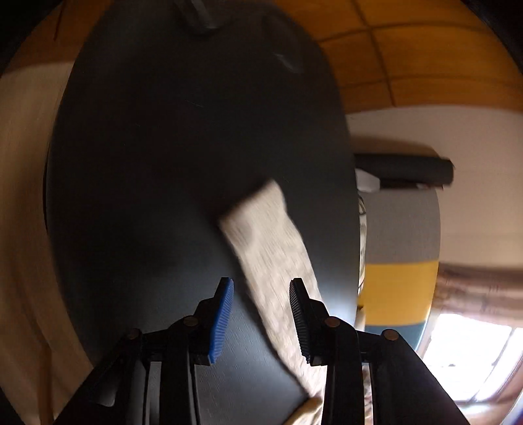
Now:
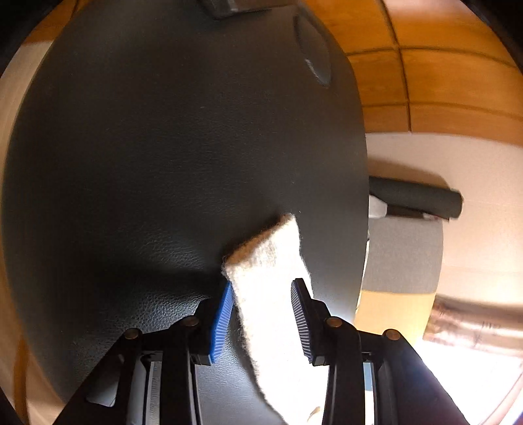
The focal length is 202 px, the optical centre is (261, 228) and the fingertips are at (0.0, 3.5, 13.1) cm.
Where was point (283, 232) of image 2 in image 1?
[270, 196]
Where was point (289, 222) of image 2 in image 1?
[274, 188]
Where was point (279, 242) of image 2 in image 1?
[268, 210]
